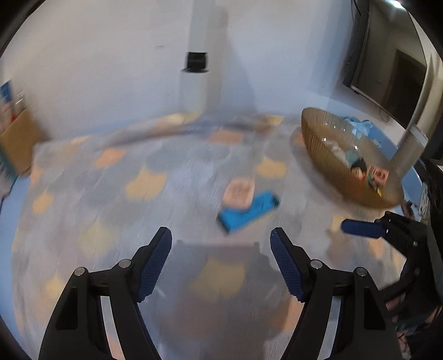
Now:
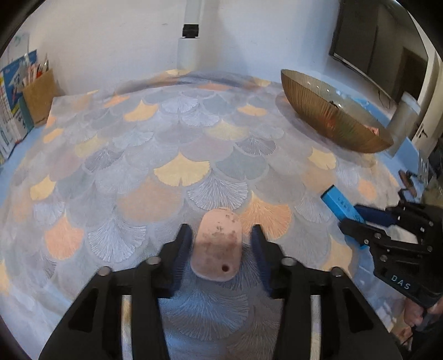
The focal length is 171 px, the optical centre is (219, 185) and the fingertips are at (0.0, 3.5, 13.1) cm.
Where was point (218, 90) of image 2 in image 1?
[232, 144]
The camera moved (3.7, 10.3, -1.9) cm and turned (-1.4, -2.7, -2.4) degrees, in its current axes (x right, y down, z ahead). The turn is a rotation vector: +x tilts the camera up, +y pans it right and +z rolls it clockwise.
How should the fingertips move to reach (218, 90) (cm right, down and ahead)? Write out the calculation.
Match in image 1: (232, 144)
Lens distortion: too large to triangulate
Depth by eye ≈ 27.6 cm
Right of the camera ≈ -0.2 cm
Down from the camera ≈ -17.2 cm
From the fingertips = (right, down, depth) − fingertips = (-0.2, -17.2, 27.6) − (0.0, 3.5, 13.1) = (-0.2, -20.7, 14.5) cm
Between the fingers? no
